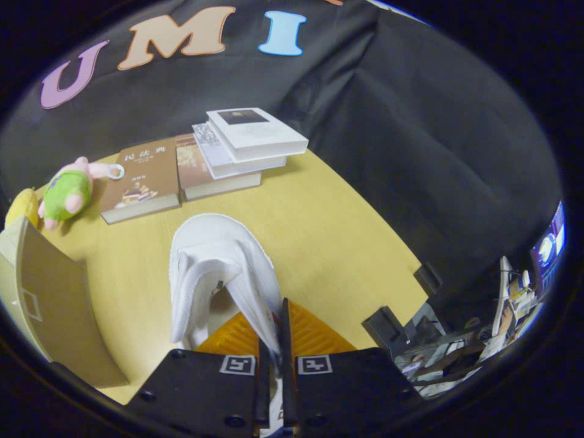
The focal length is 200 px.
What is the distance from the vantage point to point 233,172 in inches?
15.07

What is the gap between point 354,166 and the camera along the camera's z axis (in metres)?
0.940

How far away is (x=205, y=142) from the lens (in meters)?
0.404

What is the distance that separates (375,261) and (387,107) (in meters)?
0.777

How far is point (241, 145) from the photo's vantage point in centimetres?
34.6

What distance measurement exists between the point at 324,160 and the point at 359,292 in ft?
3.016

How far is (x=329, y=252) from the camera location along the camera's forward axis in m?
0.352

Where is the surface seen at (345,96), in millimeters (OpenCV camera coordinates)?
(272, -689, 776)

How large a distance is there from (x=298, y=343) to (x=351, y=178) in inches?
39.44

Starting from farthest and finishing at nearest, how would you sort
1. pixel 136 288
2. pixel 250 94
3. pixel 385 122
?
pixel 385 122 → pixel 250 94 → pixel 136 288

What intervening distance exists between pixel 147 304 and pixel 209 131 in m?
0.477

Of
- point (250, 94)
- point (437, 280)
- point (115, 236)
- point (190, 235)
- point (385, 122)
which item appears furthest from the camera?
point (385, 122)

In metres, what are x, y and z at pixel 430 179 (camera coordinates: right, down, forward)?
(0.576, -0.191, 0.668)

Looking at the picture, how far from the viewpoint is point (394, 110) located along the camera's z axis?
2.155ft

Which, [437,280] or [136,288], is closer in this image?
[136,288]

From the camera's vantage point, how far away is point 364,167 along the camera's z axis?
0.901m

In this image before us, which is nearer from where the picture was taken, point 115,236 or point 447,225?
point 115,236

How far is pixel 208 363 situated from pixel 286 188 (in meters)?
0.423

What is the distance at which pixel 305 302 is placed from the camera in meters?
0.279

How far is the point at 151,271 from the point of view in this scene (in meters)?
0.251

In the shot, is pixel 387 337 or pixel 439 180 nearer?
pixel 387 337

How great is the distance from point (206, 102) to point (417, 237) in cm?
109.5

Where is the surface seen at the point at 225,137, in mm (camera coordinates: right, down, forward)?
(-133, -197, 366)
